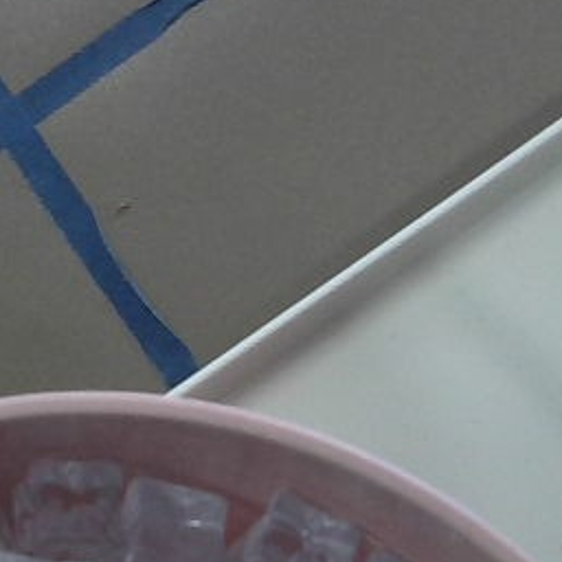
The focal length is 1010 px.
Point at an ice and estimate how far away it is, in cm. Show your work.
Pixel: (66, 499)
Opposite edges: (15, 504), (118, 513)
Size in pixels = √((118 − 15)² + (513 − 504)²) = 103 px
Real size ≈ 2.1 cm
Depth = focal length × real size ÷ size in pixels = 1010 × 2.1 ÷ 103 = 20.6 cm
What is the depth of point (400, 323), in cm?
25.3
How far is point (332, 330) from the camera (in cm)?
25.4
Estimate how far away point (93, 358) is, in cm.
26.2
